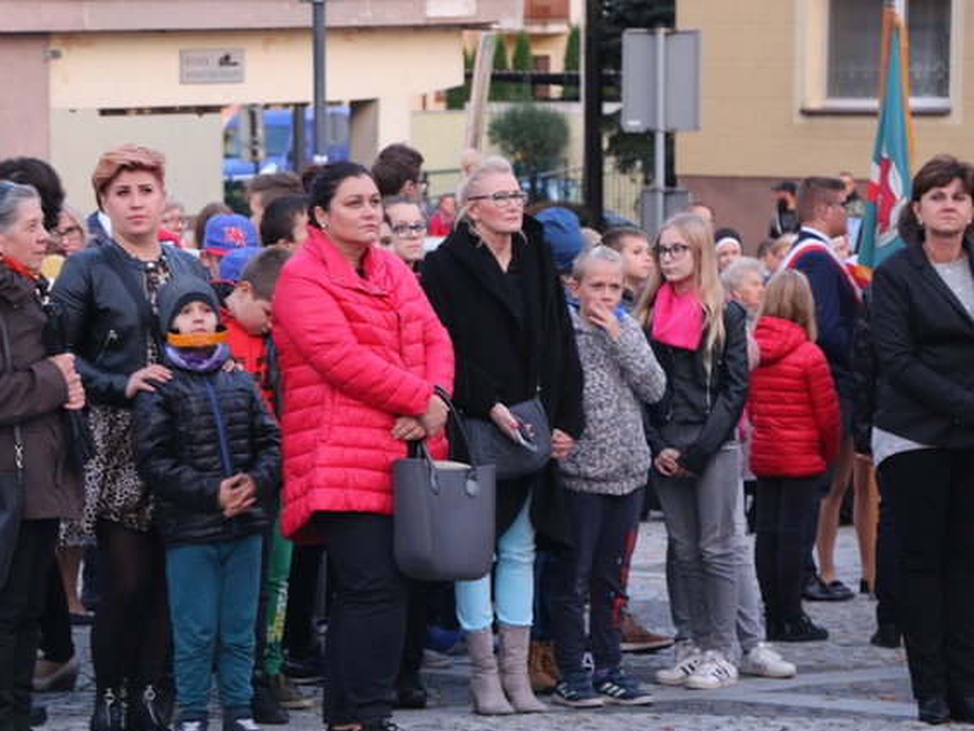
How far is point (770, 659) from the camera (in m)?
16.77
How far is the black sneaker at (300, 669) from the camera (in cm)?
1645.9
